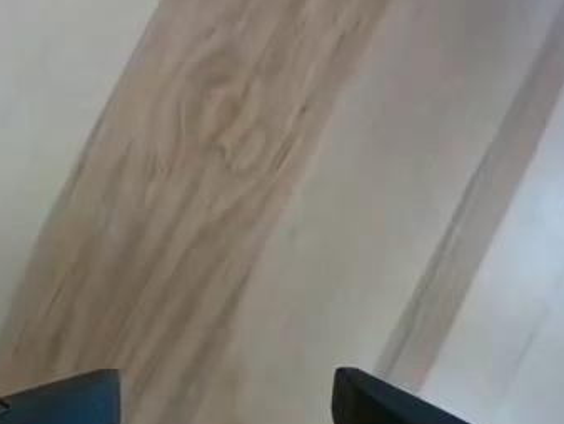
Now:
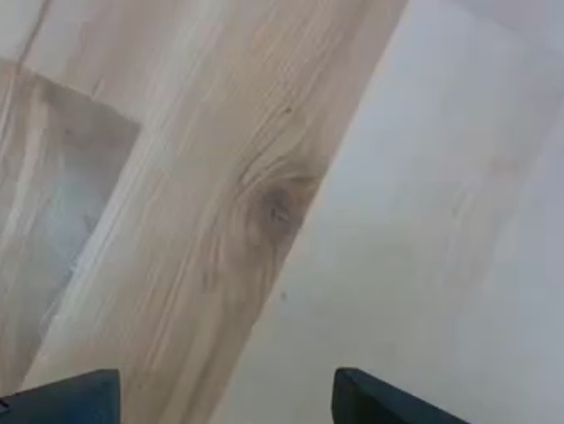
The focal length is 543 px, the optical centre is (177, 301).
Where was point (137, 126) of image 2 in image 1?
out of view
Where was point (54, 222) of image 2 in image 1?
out of view
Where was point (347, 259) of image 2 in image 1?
out of view
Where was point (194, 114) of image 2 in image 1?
out of view
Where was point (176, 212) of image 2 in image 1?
out of view
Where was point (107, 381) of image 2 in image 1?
on the gripper
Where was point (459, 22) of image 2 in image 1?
out of view
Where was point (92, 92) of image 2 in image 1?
out of view
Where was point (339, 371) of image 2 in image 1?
on the gripper
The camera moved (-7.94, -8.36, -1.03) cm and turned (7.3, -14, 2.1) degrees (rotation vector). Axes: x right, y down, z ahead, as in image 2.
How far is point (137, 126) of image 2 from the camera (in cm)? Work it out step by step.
Match in image 1: out of view, so can't triangulate
Depth by eye ≈ 12.5 cm
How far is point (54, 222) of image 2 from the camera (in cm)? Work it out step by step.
Match in image 1: out of view, so can't triangulate
Depth by eye ≈ 12.5 cm
